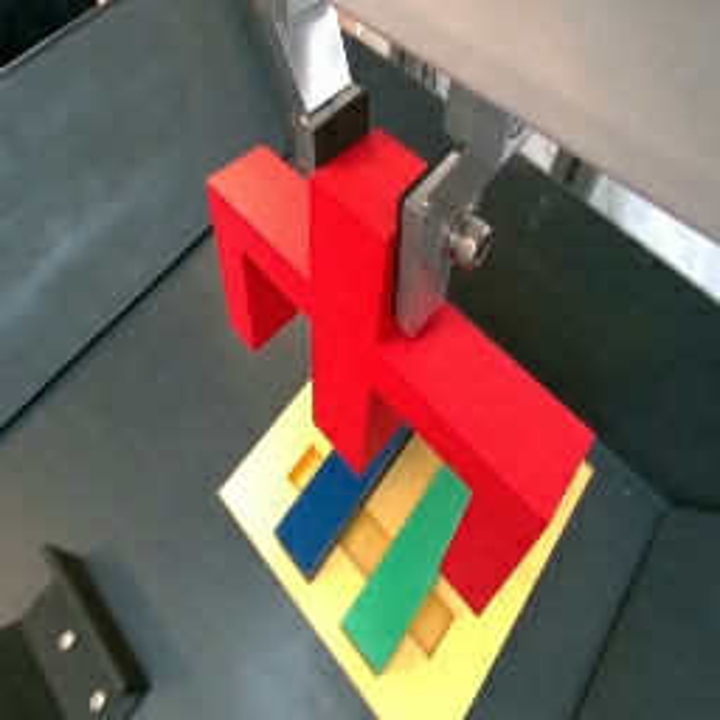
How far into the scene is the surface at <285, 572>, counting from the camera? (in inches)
13.9 in

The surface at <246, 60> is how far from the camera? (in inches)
22.0 in

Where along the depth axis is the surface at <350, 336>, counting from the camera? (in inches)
6.0 in

